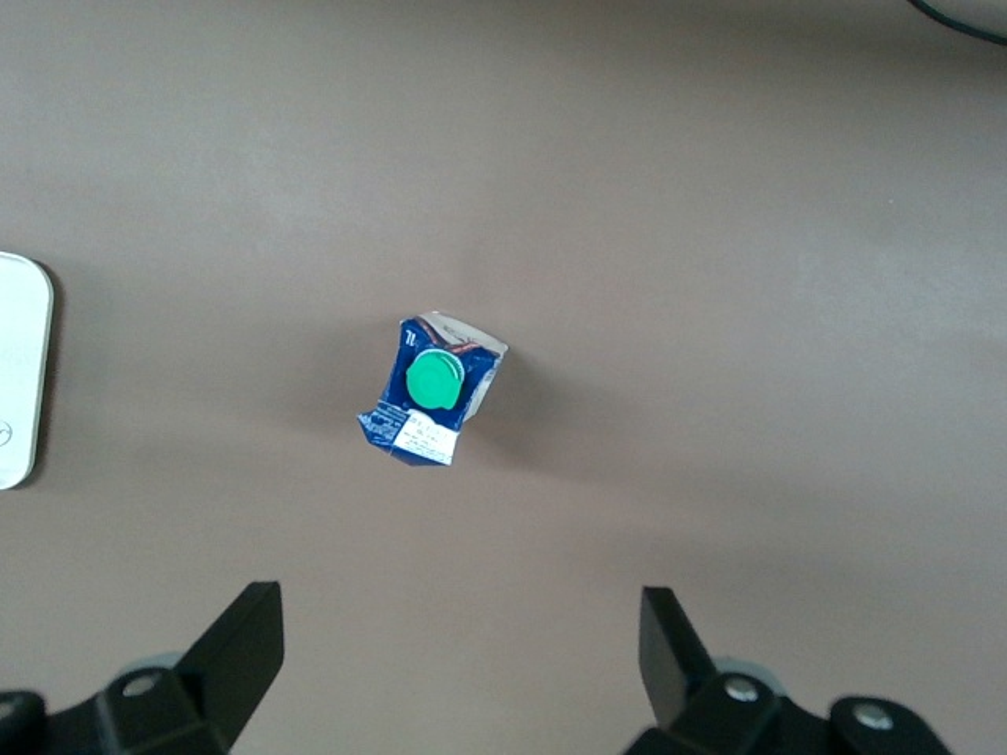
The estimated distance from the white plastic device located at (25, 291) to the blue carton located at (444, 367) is 45 cm.
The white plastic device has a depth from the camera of 54 cm.
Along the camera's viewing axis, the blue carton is 34 cm out.
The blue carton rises 21 cm from the work surface.
